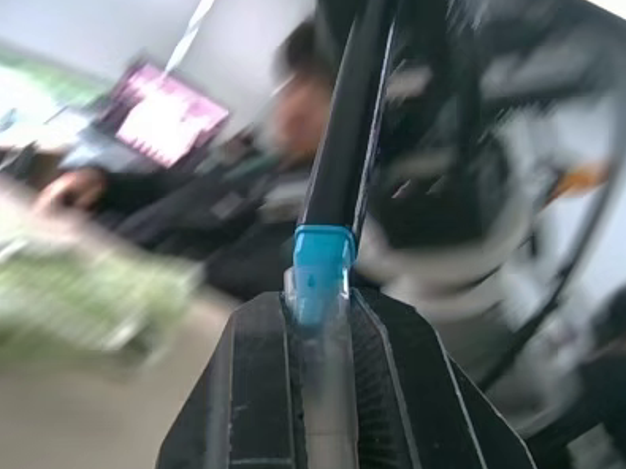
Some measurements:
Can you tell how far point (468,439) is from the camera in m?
0.063 m
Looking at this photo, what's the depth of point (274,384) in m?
0.067 m
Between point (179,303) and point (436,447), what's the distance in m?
0.447 m
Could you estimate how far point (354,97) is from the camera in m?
0.121 m
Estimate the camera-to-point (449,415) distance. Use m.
0.065 m
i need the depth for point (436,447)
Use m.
0.061 m
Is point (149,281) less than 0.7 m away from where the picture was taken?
Yes
